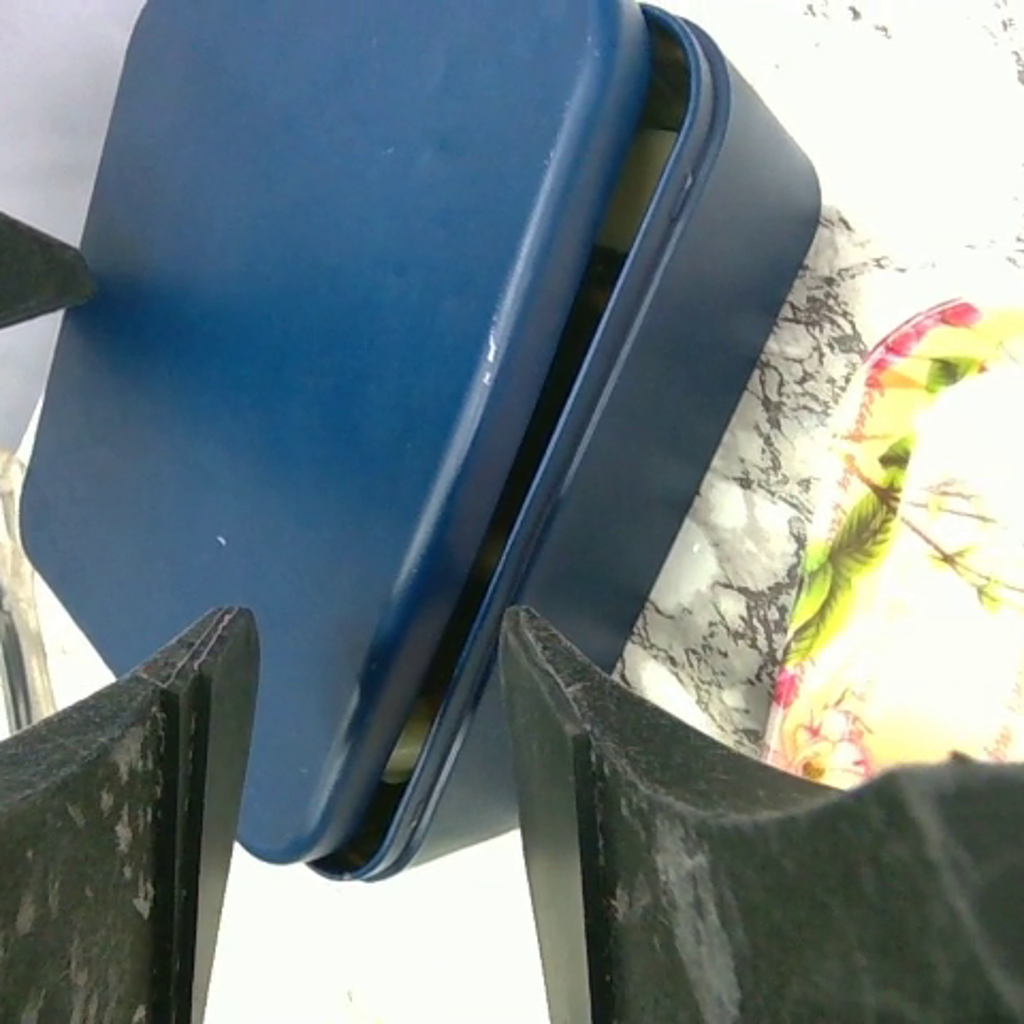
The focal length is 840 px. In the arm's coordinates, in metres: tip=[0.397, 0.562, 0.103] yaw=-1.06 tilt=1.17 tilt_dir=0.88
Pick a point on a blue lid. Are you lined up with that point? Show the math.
Blue lid: pixel (353, 193)
Where the gripper would land if it went straight down: (416, 628)
Offset right in the image: about -0.010 m
Offset up in the image: about 0.090 m
Image right, in the arm's axes = (cos(yaw), sin(yaw)) = (cos(-1.06), sin(-1.06)) = (0.489, -0.872)
Image up, in the arm's axes = (-sin(yaw), cos(yaw)) = (0.872, 0.489)
Move = offset right * image right + offset up * image up = -0.010 * (0.489, -0.872) + 0.090 * (0.872, 0.489) = (0.074, 0.053) m
New position = tip + move = (0.397, 0.562) + (0.074, 0.053) = (0.471, 0.615) m
Length of the move = sqrt(0.074^2 + 0.053^2) = 0.091 m
Lined up (within 0.02 m)? 0.091 >= 0.02, so no
